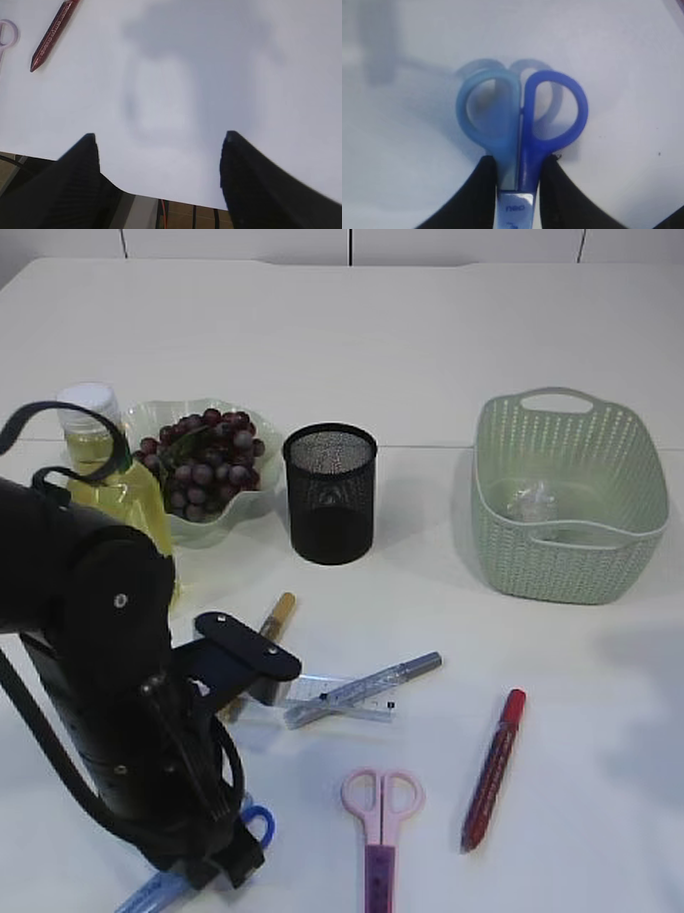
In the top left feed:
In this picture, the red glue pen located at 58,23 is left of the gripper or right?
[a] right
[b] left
b
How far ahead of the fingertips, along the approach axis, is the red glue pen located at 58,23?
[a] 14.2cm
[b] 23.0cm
b
